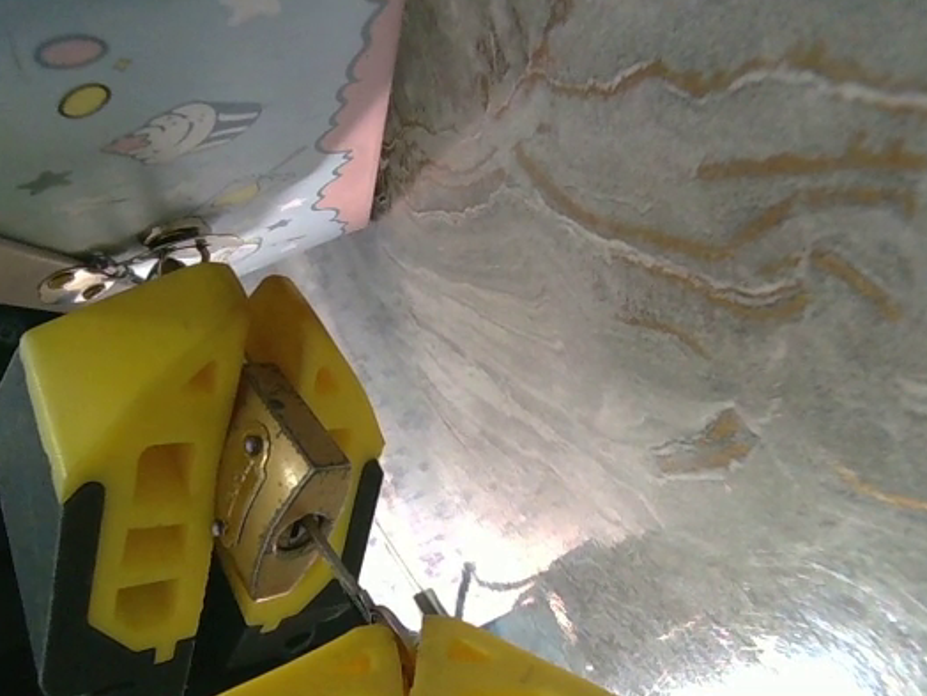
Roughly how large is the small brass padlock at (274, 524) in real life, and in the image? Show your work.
True size ≈ 3.4 cm
Endpoints: (255, 603), (304, 400)
Size in pixels = √((304 − 255)² + (603 − 400)²) = 209 px
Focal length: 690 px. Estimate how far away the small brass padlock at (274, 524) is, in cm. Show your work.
Distance from the camera = focal length × true size ÷ size in pixels = 690 × 3.4 ÷ 209 = 11.2 cm
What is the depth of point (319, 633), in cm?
15.2
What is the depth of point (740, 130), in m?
0.060
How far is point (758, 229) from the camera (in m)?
0.063
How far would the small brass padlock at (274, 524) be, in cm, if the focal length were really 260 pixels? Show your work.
Distance from the camera = focal length × true size ÷ size in pixels = 260 × 3.4 ÷ 209 = 4.2 cm
